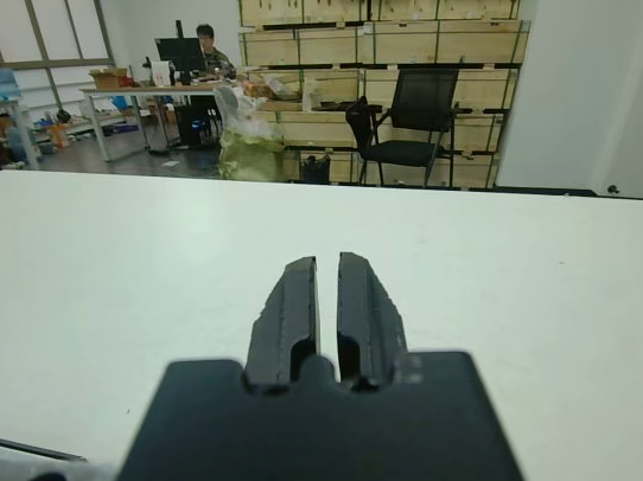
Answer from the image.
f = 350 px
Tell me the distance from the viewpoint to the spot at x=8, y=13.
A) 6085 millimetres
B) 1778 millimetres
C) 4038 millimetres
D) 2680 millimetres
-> C
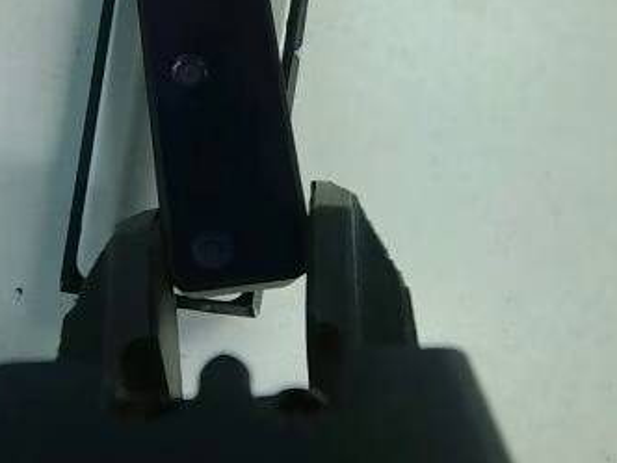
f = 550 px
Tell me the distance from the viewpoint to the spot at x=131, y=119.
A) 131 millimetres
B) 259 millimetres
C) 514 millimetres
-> A
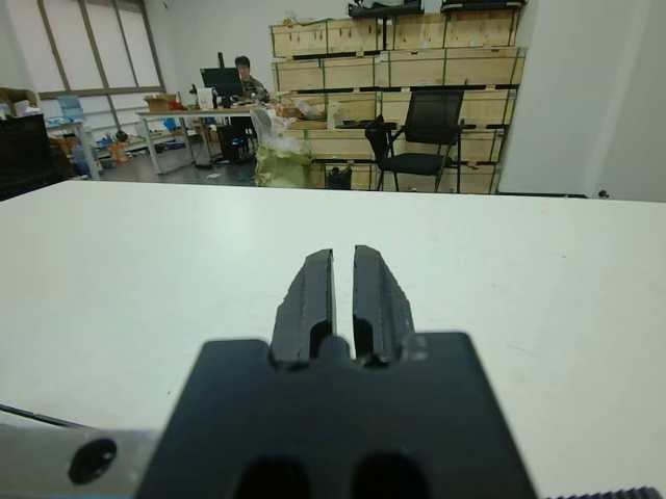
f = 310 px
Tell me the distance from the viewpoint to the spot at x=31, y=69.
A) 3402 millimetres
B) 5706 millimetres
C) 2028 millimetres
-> A
